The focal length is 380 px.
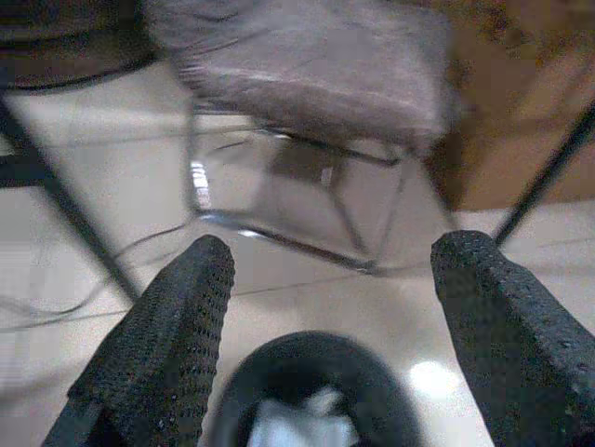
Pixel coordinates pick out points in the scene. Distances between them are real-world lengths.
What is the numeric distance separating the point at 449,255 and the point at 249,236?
0.789 metres

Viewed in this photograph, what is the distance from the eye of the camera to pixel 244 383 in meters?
0.513

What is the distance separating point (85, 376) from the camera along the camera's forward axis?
0.063 metres

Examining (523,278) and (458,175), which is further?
(458,175)

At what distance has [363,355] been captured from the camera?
486 mm

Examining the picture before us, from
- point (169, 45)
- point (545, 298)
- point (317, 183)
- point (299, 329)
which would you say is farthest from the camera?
point (317, 183)

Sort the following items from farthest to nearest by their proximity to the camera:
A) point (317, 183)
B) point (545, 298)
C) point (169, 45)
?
point (317, 183)
point (169, 45)
point (545, 298)

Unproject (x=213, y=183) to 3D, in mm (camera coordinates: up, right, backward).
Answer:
(102, -217, -949)

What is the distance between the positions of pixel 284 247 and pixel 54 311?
47.6 cm

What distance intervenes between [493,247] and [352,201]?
0.848m

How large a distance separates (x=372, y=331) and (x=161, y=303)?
28.95 inches

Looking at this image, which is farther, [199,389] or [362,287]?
[362,287]

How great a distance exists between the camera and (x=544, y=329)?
6.3 cm

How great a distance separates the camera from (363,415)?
583 mm

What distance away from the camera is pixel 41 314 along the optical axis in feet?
2.418

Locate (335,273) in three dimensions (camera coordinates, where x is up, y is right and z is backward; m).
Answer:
(-0.106, 0.076, -0.830)

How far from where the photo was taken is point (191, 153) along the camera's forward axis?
2.553 ft

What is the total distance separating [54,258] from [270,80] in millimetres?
617

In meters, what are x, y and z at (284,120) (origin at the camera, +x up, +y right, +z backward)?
(0.157, -0.023, -0.572)

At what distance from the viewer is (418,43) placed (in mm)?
573

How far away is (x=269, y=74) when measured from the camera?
0.524 metres
